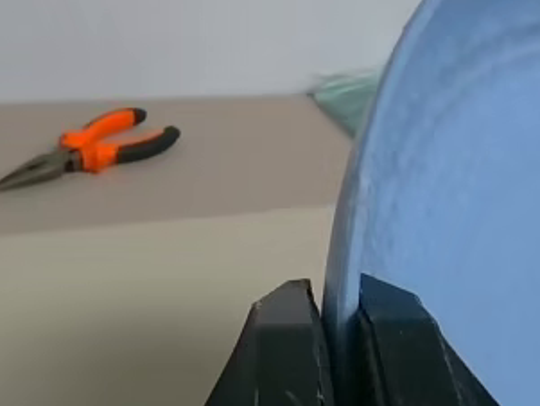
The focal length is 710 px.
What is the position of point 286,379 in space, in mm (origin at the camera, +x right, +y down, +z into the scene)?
(2, 18, 70)

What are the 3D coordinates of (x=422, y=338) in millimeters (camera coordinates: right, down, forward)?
(16, 15, 75)

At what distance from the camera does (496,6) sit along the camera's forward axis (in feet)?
0.456

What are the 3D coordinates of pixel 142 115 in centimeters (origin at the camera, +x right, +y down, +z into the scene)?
(-10.7, -7.3, 60.0)

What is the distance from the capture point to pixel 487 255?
0.435ft

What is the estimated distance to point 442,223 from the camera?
128 mm

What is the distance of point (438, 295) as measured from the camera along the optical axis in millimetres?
124

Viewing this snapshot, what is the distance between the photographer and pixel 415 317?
0.079 m

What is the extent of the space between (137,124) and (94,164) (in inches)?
3.44

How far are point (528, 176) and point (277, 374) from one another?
0.093m

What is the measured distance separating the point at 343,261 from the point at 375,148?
0.072 feet

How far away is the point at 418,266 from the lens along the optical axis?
121 millimetres

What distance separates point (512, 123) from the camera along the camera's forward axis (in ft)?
0.474

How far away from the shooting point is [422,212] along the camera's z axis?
12.5cm

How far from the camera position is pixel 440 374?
71 mm
